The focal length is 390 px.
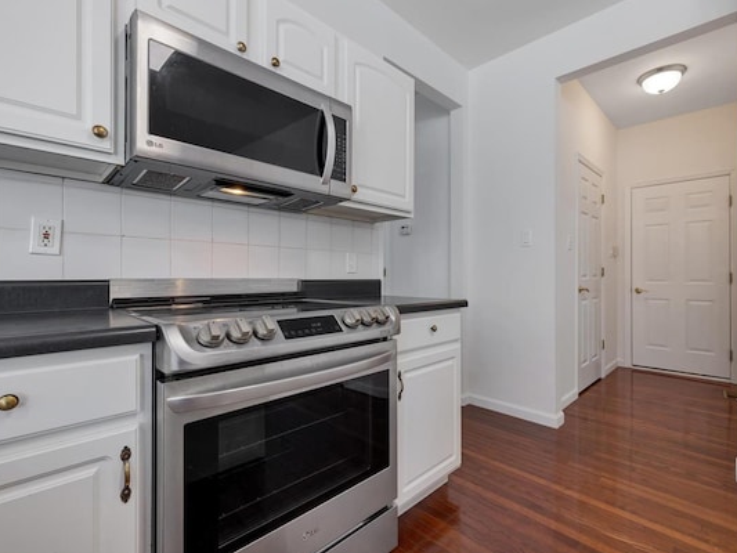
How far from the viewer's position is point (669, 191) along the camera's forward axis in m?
3.84

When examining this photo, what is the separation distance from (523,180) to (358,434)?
7.16 feet

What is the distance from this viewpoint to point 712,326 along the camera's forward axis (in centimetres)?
359

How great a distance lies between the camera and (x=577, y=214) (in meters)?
3.11

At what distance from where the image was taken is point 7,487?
798 millimetres

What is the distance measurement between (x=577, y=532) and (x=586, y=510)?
180 mm

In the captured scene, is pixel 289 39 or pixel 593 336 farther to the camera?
pixel 593 336

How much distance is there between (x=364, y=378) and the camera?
1344mm

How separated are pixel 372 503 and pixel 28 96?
155 centimetres

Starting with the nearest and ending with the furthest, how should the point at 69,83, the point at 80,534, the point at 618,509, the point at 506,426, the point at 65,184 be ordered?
the point at 80,534, the point at 69,83, the point at 65,184, the point at 618,509, the point at 506,426

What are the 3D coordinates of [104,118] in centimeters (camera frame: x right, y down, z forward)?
(-73, -44, 112)

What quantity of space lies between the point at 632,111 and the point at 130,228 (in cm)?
437

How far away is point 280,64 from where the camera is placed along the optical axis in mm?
1476

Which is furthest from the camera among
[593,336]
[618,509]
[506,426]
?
[593,336]

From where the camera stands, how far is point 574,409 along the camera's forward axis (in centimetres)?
286

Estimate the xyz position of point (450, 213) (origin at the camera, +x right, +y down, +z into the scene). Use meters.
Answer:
(0.67, -0.51, 3.12)

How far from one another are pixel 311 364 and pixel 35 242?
95 centimetres

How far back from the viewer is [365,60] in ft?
5.85

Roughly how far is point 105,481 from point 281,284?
1.05 metres

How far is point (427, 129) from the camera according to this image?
3.33 meters

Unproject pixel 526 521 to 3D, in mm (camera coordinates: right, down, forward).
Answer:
(649, 1003, 1571)

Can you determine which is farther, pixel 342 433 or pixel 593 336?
pixel 593 336

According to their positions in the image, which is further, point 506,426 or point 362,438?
point 506,426
